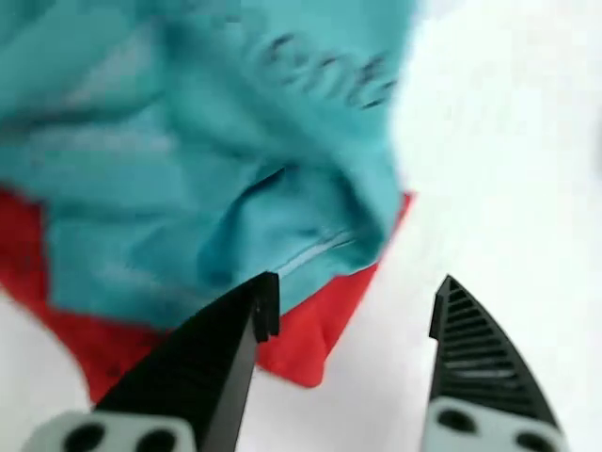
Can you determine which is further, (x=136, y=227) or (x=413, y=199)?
(x=413, y=199)

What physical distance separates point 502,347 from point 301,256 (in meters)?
0.090

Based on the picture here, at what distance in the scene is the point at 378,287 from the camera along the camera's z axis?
0.652 feet

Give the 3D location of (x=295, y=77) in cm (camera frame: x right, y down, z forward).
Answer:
(-0.1, -4.1, 11.7)

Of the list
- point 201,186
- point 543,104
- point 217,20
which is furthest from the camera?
point 543,104

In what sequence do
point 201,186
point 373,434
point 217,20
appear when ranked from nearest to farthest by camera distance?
point 217,20 → point 201,186 → point 373,434

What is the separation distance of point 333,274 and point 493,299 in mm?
74

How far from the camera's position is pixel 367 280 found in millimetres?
195

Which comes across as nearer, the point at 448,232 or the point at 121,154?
the point at 121,154

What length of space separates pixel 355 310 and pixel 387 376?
3.8cm

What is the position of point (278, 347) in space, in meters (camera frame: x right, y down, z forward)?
(-0.010, 0.054, 0.189)

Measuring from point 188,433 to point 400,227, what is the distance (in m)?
0.140

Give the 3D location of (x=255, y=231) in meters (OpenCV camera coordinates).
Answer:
(-0.017, 0.002, 0.161)

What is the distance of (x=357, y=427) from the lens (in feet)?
0.704

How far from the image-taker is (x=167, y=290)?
15.0 cm

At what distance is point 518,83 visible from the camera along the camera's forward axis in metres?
0.173

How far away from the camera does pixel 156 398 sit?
8.2 cm

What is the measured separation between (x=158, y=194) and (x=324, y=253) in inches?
2.97

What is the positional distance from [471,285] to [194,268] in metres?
0.123

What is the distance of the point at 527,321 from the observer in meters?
0.192

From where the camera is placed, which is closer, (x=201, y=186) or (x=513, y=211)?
(x=201, y=186)

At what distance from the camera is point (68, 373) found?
24.0 cm

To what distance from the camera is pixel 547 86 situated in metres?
0.172
